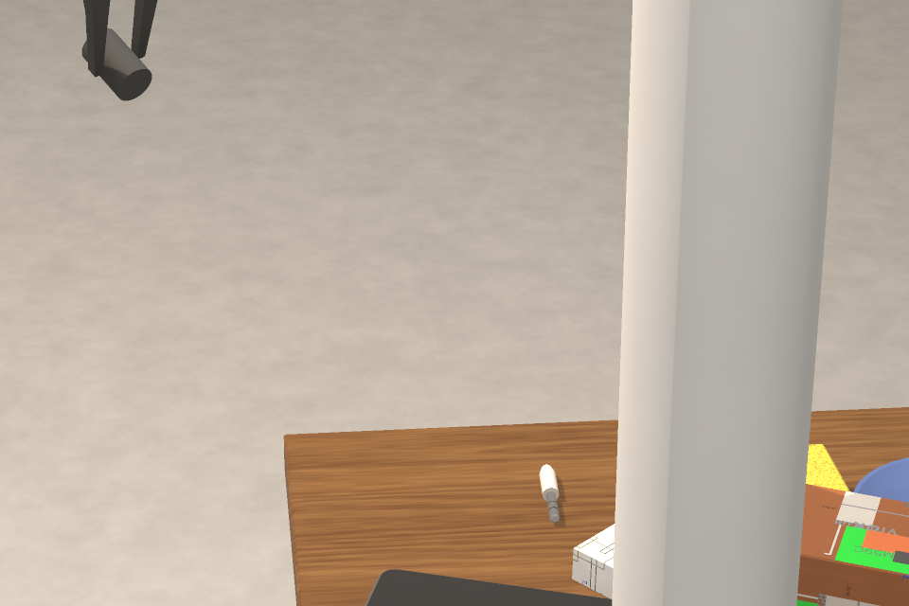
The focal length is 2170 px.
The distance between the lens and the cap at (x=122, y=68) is 3 ft.
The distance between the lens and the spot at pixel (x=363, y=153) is 12 ft.
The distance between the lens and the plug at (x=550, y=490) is 5 ft.
